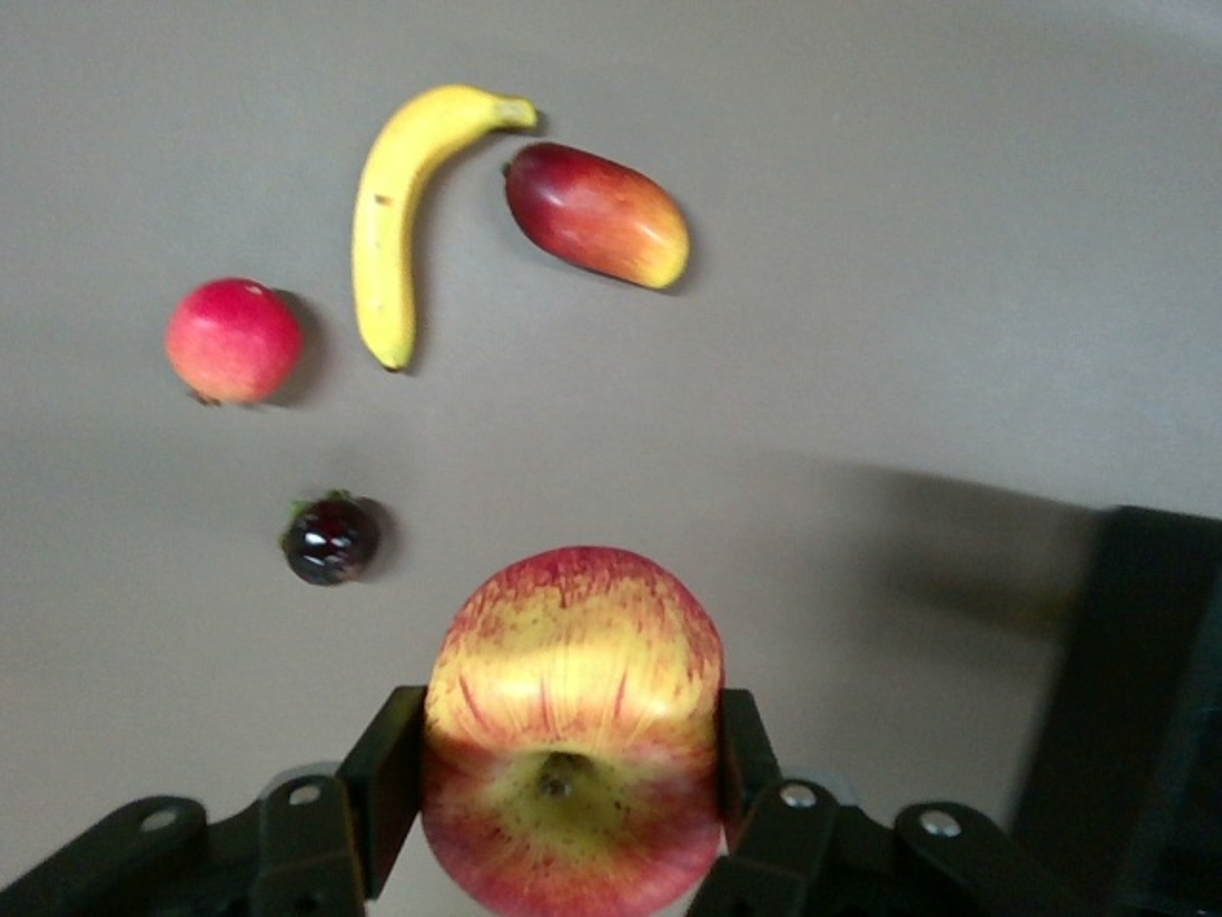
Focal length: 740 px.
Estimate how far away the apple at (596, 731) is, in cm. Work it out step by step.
True size ≈ 5.6 cm
Endpoints: (424, 731), (715, 731)
Apparent size = 715 - 424 = 291 px
Depth = focal length * true size / apparent size = 740 * 5.6 / 291 = 14.2 cm
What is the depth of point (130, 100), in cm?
49.7
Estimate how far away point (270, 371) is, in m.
0.47
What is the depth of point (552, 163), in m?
0.43
